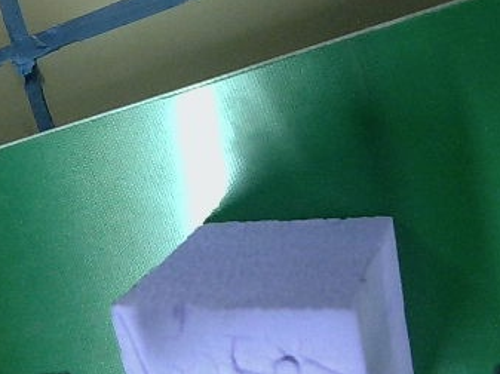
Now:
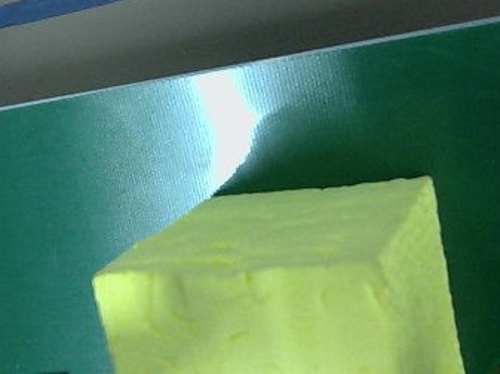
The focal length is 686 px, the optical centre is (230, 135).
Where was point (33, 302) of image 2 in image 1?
hidden
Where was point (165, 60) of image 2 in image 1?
[241, 53]
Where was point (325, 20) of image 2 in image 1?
out of view
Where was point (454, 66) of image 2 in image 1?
out of view
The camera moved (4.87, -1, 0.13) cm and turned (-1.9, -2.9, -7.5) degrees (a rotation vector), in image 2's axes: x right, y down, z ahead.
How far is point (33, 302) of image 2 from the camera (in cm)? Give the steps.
Same point in image 1: hidden, so can't triangulate
Depth by eye: about 22.0 cm
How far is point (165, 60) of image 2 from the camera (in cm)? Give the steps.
Same point in image 1: (241, 53)
Lens distortion: small
With the camera's turn undone = (241, 53) rotated by (1.9, 2.9, 7.5) degrees = (288, 34)
Parallax in x = 288 - 165 = 123 px
Pixels from centre = 288 - 230 = 58 px
Depth = (focal length * move right - pixels from centre * move ahead) / parallax = (686 * 4.87 - 58 * 0.13) / 123 = (3340.82 - 7.54) / 123 = 3333.28 / 123 = 27.1 cm
